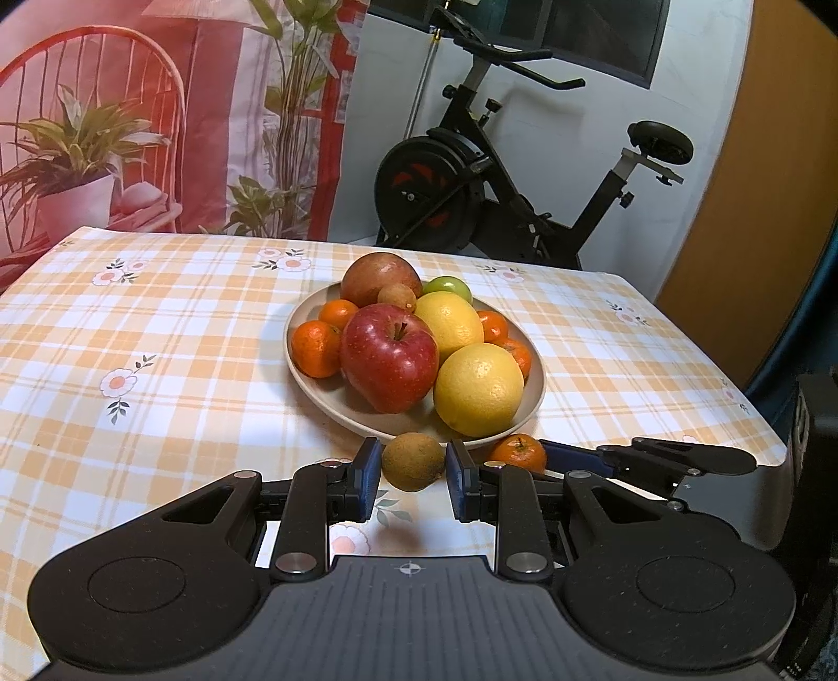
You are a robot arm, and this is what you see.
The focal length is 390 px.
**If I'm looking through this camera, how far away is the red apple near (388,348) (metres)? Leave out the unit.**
0.223

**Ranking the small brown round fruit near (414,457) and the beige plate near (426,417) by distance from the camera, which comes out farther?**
beige plate

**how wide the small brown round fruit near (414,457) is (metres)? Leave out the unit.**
0.025

